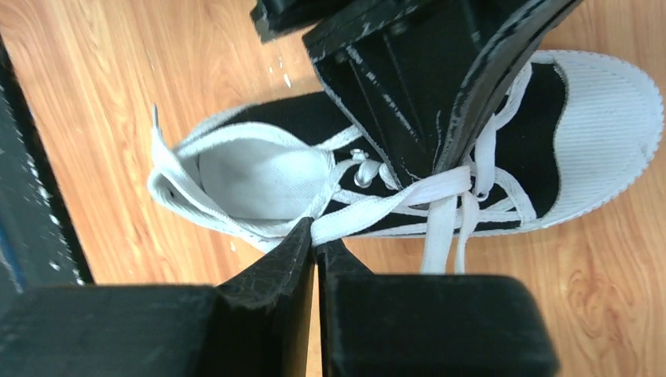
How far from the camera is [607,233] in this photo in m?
0.20

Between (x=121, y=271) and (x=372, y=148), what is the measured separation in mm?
246

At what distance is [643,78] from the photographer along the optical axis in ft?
0.49

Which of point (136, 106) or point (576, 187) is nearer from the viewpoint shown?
point (576, 187)

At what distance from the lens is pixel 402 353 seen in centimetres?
3.0

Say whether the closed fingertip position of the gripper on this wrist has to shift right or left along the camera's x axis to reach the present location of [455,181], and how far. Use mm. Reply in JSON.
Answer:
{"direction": "right", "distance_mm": 52}

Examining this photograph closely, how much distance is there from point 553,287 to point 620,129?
0.11 m

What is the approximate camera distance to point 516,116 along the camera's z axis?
0.16 meters

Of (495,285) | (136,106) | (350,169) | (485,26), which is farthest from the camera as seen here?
(136,106)

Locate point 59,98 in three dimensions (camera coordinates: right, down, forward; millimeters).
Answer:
(-209, -68, 257)

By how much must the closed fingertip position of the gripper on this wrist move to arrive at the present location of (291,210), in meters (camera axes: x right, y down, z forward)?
(-0.015, -0.005, 0.041)

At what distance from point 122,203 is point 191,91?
0.11 m

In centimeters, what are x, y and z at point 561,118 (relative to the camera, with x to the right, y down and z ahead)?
(10.8, -3.2, 15.5)

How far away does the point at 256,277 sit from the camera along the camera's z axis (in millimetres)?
84

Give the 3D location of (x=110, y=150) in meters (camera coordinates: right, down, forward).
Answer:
(-0.168, -0.028, 0.257)

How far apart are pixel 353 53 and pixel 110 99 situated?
0.22 meters

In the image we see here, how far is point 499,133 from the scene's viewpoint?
0.16 m

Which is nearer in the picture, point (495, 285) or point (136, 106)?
point (495, 285)

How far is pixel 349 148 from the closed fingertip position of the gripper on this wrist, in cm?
3.9

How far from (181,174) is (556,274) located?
223mm

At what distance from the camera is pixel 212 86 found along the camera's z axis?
23.0 centimetres

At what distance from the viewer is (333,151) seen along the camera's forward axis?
15.9 cm

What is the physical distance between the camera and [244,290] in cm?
7.5

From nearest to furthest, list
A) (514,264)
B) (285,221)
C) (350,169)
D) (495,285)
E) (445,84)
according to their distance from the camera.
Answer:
(495,285), (445,84), (350,169), (285,221), (514,264)

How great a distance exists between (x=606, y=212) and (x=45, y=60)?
0.40m

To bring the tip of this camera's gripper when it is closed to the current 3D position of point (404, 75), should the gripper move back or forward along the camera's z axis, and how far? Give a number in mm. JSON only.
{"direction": "back", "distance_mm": 36}

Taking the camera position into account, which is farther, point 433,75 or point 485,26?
point 433,75
